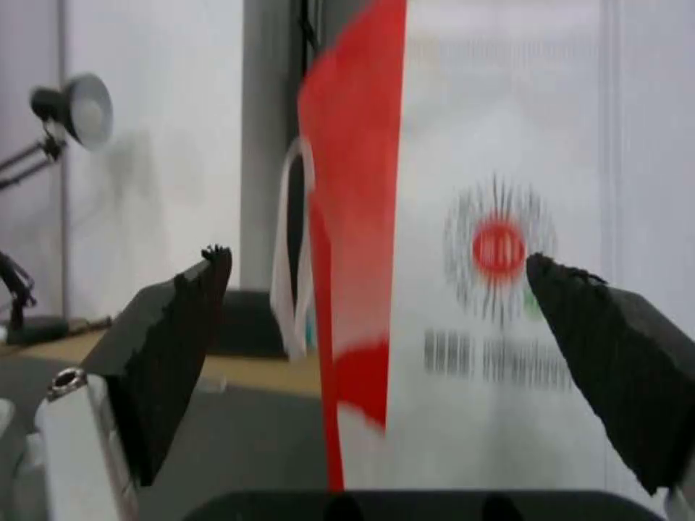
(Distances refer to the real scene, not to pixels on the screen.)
The spot at (305, 30) and the spot at (59, 215) sit about 77.5cm from each other.
Between the spot at (288, 346) and the spot at (59, 215), the more distant from the lens is the spot at (59, 215).
Seen from the camera, the spot at (305, 30) lies at a depth of 92.0cm.
Seen from the camera, the spot at (158, 224) lies at a depth of 93.2cm.
The estimated depth of the spot at (219, 39) from the camera is 86.8cm.
The distance between the camera and the spot at (47, 205) comes out to 96.2cm.
The spot at (242, 341) sits 72.2cm from the camera.
The straight-line distance between the spot at (47, 205) and the spot at (158, 224) is 33.0cm.
